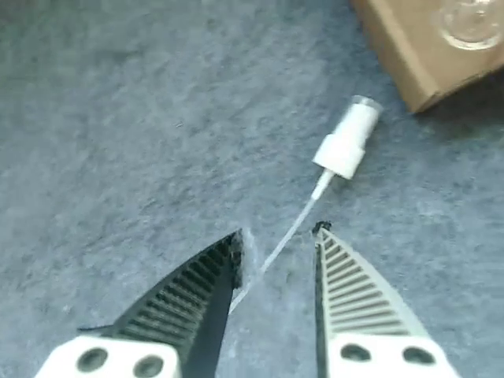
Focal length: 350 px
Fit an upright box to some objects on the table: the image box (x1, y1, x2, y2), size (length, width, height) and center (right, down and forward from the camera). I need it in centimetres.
white spray pump: [229, 96, 383, 313]; [13.4, 2.2, 1.7]; [3.2, 1.1, 20.1] cm

